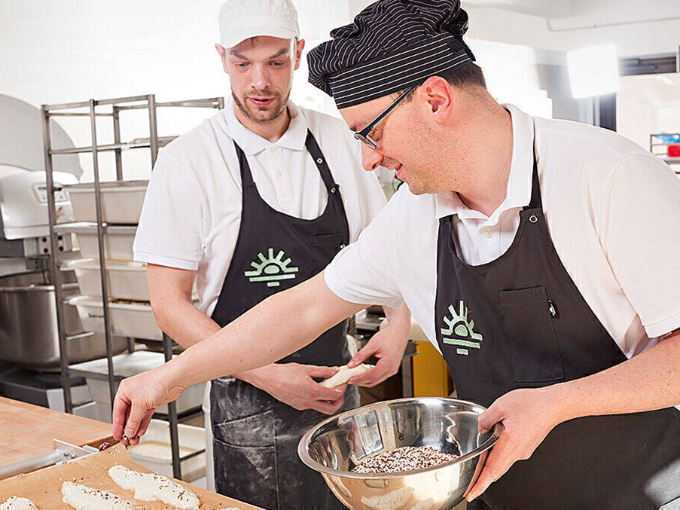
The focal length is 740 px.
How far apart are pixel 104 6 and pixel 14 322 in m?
2.23

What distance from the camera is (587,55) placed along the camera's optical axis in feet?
19.0

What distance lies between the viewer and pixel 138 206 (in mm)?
2948

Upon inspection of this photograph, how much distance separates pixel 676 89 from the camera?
22.9ft

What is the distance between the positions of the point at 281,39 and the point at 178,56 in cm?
351

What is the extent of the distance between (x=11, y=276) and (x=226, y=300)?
2420mm

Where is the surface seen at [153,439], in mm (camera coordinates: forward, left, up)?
(3331, 822, -818)

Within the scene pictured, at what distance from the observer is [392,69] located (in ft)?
3.67

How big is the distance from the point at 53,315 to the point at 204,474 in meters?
1.18

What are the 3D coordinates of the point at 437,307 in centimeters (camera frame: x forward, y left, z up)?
(136, -18, -10)

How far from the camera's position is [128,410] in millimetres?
1442

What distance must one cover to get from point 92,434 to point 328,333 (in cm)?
65

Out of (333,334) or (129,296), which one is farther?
(129,296)

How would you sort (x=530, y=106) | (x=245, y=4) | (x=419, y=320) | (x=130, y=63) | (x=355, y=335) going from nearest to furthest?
(x=419, y=320), (x=245, y=4), (x=355, y=335), (x=130, y=63), (x=530, y=106)

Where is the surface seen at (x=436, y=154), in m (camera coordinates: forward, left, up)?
(1.17, -0.15, 0.16)

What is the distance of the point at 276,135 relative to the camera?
2.09 metres

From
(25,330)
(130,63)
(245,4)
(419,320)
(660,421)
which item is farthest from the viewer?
(130,63)

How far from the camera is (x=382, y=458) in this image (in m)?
1.18

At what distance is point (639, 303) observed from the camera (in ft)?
3.47

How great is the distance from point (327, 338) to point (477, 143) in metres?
1.01

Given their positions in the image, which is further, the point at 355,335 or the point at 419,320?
the point at 355,335

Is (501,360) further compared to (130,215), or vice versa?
(130,215)

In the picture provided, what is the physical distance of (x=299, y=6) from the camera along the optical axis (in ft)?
18.1
